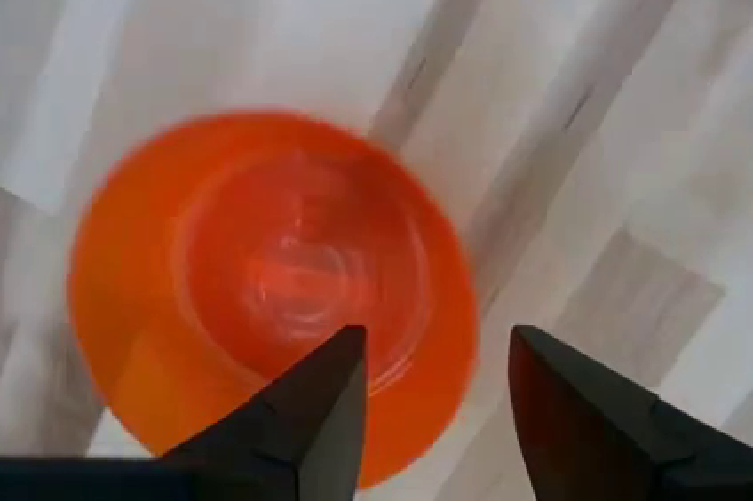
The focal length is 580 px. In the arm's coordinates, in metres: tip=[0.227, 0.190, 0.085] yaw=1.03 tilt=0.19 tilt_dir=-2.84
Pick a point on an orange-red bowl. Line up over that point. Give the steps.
Orange-red bowl: at (267, 279)
Spot straight below the gripper: (449, 255)
Offset right in the picture ≈ -0.064 m
Offset up in the picture ≈ -0.009 m
Picture right, in the arm's axes = (cos(yaw), sin(yaw)) = (cos(1.03), sin(1.03)) = (0.515, 0.857)
Picture up, in the arm's axes = (-sin(yaw), cos(yaw)) = (-0.857, 0.515)
Move = offset right · picture right + offset up · picture up = -0.064 · (0.515, 0.857) + (-0.009) · (-0.857, 0.515) = (-0.025, -0.059) m
Target = tip + move = (0.227, 0.190) + (-0.025, -0.059) = (0.202, 0.131) m
Distance to move = √((-0.025)² + (-0.059)²) = 0.064 m
Lined up before the move (within 0.02 m)? 0.064 ≥ 0.02, so no
